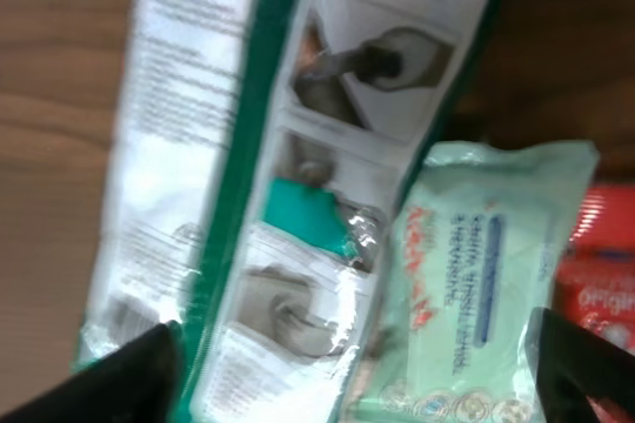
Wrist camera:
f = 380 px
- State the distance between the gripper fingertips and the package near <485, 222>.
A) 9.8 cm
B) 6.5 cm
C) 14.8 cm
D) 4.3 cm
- B
